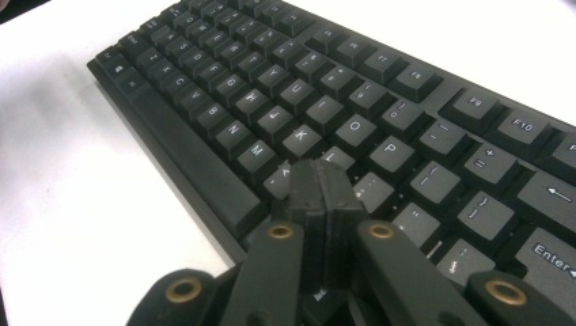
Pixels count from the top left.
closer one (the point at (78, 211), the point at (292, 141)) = The point at (292, 141)
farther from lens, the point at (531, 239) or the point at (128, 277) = The point at (128, 277)
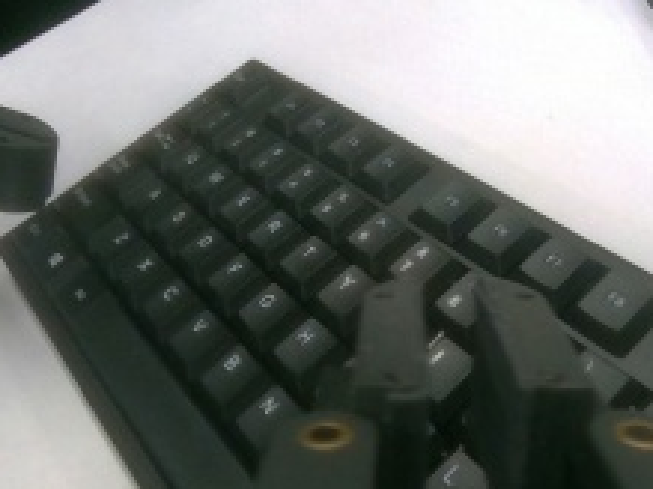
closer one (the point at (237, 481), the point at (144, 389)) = The point at (237, 481)
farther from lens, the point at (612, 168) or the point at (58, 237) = The point at (58, 237)
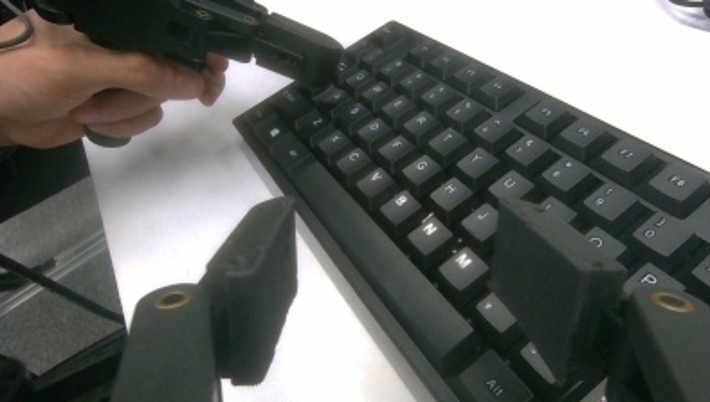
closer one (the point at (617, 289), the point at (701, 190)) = The point at (617, 289)
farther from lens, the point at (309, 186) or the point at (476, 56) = The point at (476, 56)
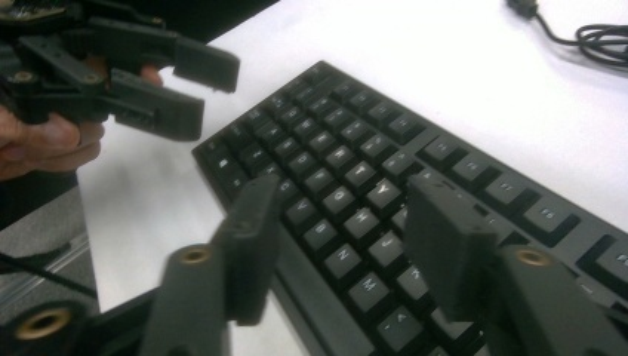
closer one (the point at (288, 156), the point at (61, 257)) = The point at (288, 156)
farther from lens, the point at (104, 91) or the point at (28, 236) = The point at (28, 236)
